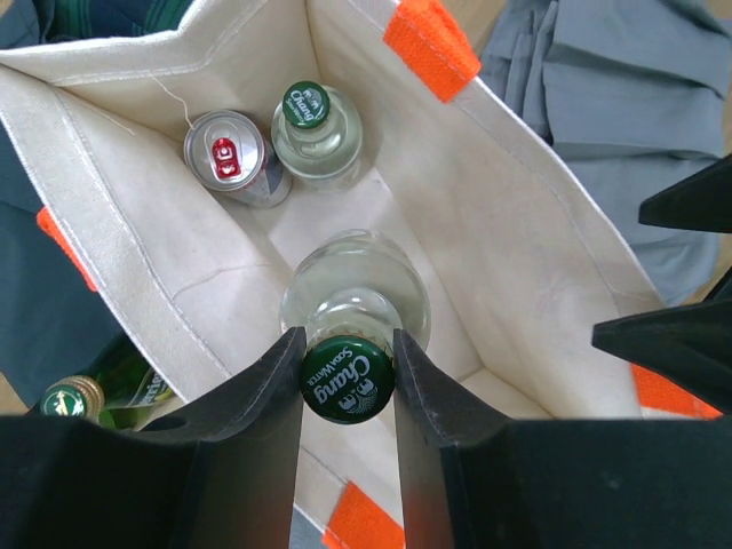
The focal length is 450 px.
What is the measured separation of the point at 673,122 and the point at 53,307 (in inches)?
22.10

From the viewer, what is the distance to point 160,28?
14.31 inches

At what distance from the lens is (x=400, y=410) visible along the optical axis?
8.0cm

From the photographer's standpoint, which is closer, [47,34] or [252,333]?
[252,333]

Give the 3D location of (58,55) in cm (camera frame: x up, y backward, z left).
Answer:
(8.5, -16.7, 11.7)

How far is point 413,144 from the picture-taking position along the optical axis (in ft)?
1.045

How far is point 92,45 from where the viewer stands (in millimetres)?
163

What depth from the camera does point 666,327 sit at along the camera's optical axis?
0.166 m

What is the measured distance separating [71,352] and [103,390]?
180mm

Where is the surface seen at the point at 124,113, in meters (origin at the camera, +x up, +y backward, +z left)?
(0.085, -0.226, 0.125)

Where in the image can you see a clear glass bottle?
[356,292]

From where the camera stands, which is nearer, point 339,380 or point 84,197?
point 339,380

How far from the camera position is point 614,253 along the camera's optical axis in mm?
192

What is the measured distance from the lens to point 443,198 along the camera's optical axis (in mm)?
331

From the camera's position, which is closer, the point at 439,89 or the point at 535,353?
the point at 439,89

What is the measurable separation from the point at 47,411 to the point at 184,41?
20.6cm

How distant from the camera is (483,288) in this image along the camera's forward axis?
0.329 metres

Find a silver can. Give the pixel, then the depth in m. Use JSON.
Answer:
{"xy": [230, 154], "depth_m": 0.288}

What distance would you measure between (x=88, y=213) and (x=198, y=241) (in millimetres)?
56
